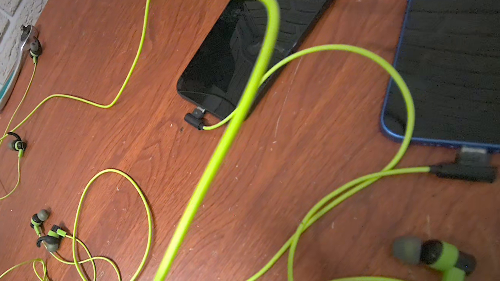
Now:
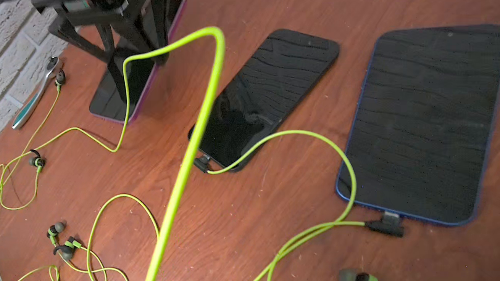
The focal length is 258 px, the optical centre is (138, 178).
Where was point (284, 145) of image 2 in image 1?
[303, 76]
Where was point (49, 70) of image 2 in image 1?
[23, 42]
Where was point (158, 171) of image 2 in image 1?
[146, 136]
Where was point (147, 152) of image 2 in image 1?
[131, 116]
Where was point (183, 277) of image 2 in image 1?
[181, 262]
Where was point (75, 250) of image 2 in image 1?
[61, 239]
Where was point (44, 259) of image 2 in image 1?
[30, 252]
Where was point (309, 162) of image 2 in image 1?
[339, 94]
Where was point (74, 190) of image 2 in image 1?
[56, 172]
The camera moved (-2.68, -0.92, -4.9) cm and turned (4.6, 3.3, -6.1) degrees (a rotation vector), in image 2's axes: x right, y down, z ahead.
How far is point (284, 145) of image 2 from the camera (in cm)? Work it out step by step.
In image 1: (303, 76)
Lens distortion: small, but non-square pixels can throw off triangulation
Depth ~ 22.8 cm
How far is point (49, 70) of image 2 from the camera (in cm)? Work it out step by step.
In image 1: (23, 42)
Lens distortion: small, but non-square pixels can throw off triangulation
Depth ~ 46.5 cm
